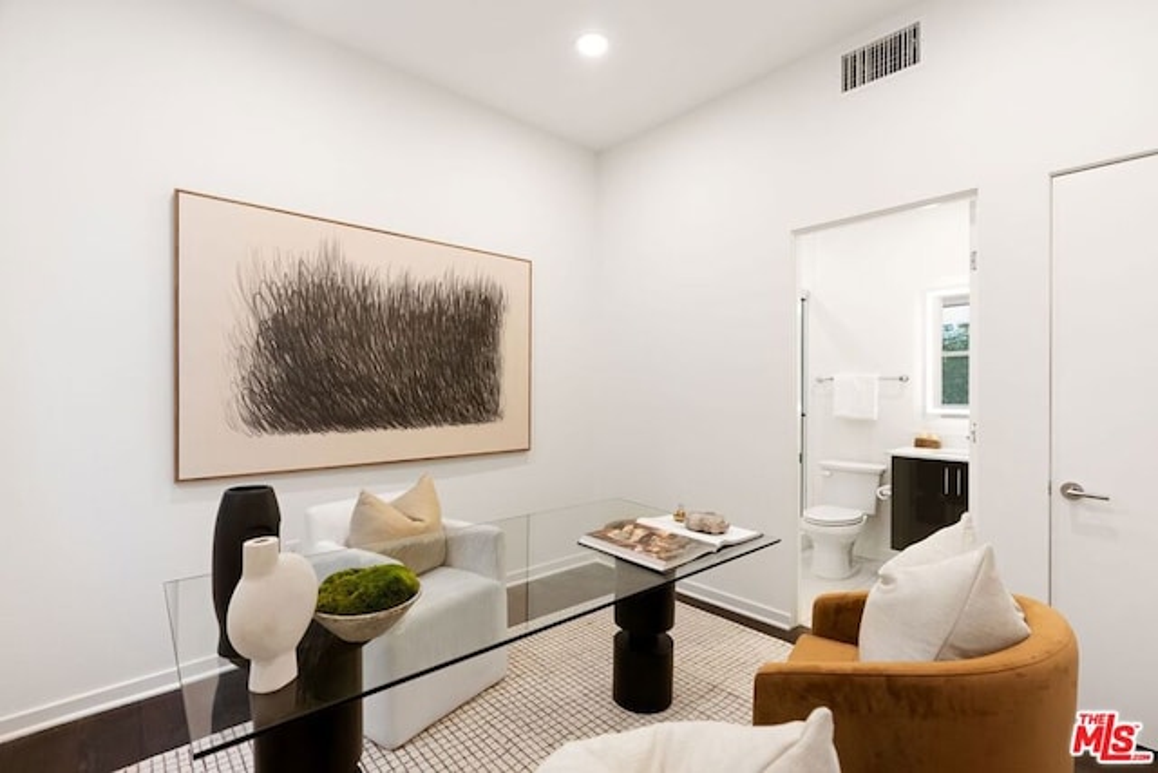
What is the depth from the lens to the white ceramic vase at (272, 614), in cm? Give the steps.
Edge pixels: (285, 551), (251, 693)
Physical size across the view: about 30.4 cm
Size in the image = sqrt((285 - 251)^2 + (693 - 551)^2) = 146 px
Focal length: about 560 px
Distance = focal length * physical size / size in the image = 560 * 30.4 / 146 = 116.6 cm
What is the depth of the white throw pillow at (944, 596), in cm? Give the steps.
Edge pixels: (858, 652), (1019, 605)
Physical size across the view: about 38.8 cm
Size in the image = sqrt((1019 - 858)^2 + (652 - 605)^2) = 168 px
Distance = focal length * physical size / size in the image = 560 * 38.8 / 168 = 129.3 cm
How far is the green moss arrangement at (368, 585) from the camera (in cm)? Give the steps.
Edge pixels: (317, 598), (419, 582)
Physical size across the view: about 28.4 cm
Size in the image = sqrt((419 - 317)^2 + (598 - 582)^2) = 103 px
Distance = focal length * physical size / size in the image = 560 * 28.4 / 103 = 154.4 cm
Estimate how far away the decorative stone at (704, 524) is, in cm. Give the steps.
Edge pixels: (684, 520), (729, 526)
Physical size across the view: about 19.0 cm
Size in the image = sqrt((729 - 684)^2 + (526 - 520)^2) = 45 px
Distance = focal length * physical size / size in the image = 560 * 19.0 / 45 = 236.4 cm
